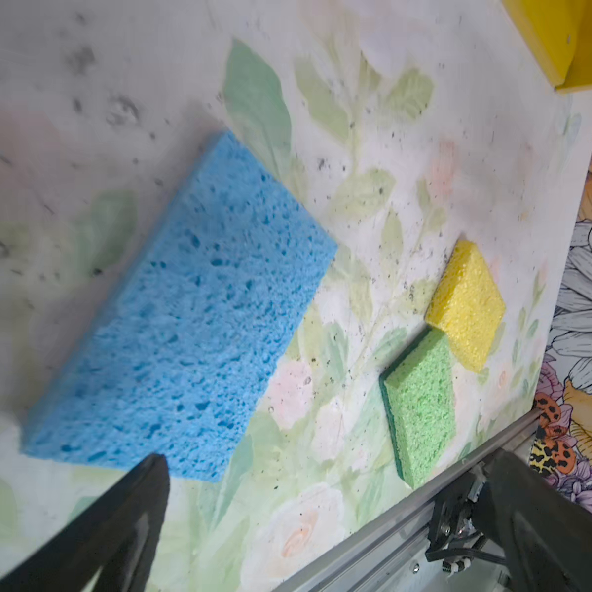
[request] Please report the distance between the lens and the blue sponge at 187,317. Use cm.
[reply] 13.2
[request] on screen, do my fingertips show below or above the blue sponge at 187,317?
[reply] below
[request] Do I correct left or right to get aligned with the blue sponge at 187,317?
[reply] left
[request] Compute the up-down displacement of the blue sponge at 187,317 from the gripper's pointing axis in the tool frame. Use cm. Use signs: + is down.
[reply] -1.8
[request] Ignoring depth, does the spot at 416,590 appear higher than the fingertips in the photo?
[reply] no
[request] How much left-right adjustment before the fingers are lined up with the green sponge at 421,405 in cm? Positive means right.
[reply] 7.3
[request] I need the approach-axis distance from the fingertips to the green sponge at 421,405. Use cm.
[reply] 13.5
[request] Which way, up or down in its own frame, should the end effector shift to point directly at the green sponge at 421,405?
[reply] down
